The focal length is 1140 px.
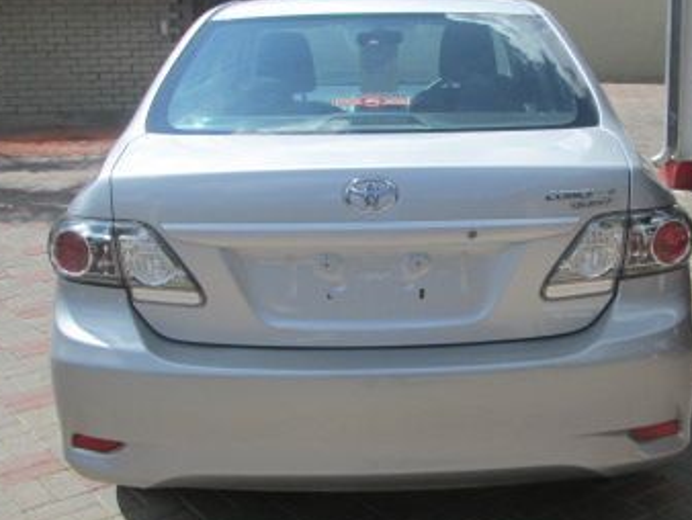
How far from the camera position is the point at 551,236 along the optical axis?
118 inches

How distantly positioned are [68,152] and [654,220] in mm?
11448

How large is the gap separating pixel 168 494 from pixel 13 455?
2.59 feet

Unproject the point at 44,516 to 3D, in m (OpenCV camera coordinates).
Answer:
(-1.00, 0.86, 3.87)

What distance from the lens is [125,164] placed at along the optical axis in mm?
3239

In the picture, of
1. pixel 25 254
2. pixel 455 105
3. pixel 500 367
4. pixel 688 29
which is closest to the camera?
pixel 500 367

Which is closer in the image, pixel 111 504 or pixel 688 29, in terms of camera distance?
pixel 111 504

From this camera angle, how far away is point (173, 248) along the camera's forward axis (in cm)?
304

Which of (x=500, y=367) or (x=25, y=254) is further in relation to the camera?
(x=25, y=254)

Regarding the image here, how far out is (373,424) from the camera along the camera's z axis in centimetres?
293

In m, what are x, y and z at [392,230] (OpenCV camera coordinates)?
(0.12, -0.08, 2.93)

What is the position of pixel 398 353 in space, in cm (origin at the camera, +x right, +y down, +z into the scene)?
(14, 24, 298)

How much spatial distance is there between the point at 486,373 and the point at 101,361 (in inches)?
39.9

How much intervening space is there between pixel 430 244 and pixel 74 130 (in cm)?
1344

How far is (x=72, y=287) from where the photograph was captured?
3.20 m

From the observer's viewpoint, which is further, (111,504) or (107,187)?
(111,504)

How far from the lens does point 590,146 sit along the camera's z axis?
10.7ft

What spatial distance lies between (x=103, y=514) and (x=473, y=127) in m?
1.78

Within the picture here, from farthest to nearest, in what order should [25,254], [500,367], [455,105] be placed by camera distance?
[25,254] > [455,105] > [500,367]

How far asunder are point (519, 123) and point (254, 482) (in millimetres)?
1343

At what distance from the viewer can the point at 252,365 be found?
298 centimetres

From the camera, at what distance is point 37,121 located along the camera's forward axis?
52.6 feet

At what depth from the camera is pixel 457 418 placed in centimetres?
292
